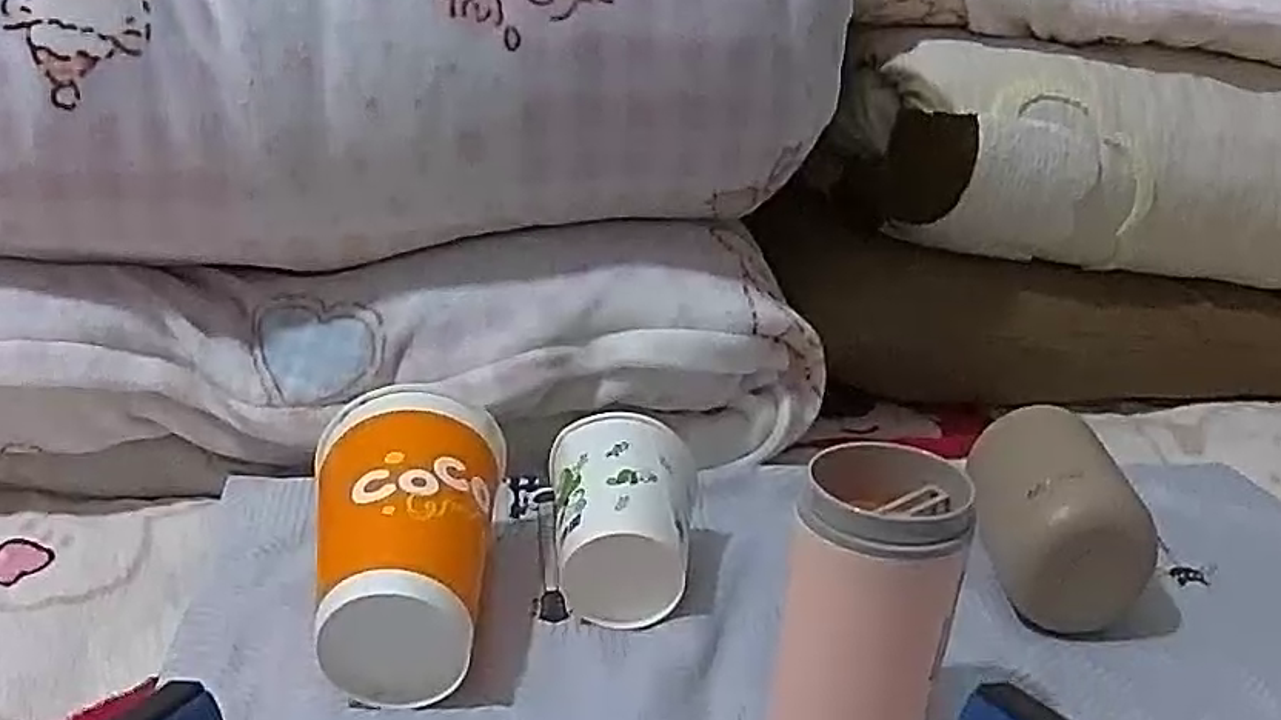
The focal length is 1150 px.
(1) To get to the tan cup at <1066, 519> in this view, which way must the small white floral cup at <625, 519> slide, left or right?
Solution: right
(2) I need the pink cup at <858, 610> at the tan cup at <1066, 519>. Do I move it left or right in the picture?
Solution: right
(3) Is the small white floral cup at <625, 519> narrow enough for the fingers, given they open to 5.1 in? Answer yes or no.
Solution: yes
